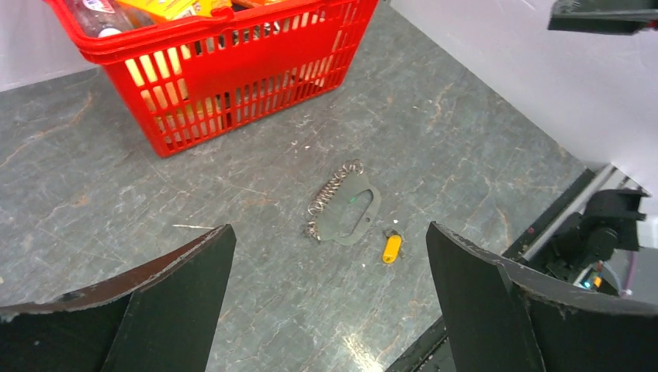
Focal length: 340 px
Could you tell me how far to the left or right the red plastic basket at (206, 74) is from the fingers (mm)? 165 mm left, roughly.
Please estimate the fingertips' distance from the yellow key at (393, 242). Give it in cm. Around 39.3 cm, I'd say.
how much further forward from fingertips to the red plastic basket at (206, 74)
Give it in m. About 0.315 m along the axis.
